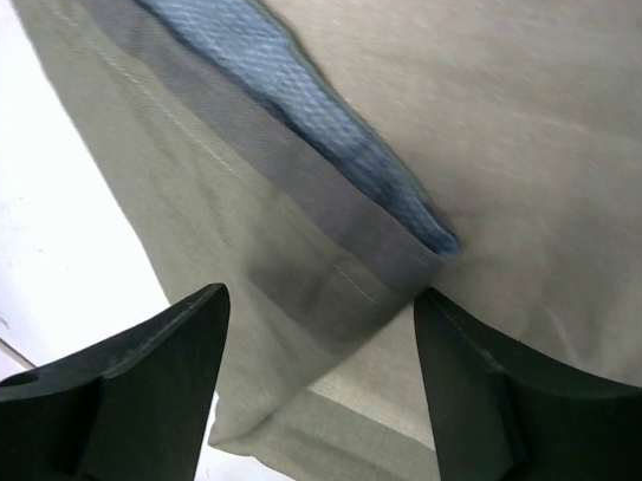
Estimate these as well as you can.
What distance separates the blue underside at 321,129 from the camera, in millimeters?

The camera sees the blue underside at 321,129 at a depth of 136 mm.

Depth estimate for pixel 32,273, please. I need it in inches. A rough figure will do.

From the viewpoint of this photo, pixel 32,273 is 12 in away.

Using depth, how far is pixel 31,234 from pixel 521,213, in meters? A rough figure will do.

The direct distance between pixel 31,234 and pixel 521,213 works out to 0.27 m.

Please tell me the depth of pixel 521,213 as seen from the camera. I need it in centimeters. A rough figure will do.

In this image, the depth of pixel 521,213 is roughly 12 cm.

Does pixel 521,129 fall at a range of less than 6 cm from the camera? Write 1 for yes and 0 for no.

0

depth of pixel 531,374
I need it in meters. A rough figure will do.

Pixel 531,374 is at a depth of 0.08 m.

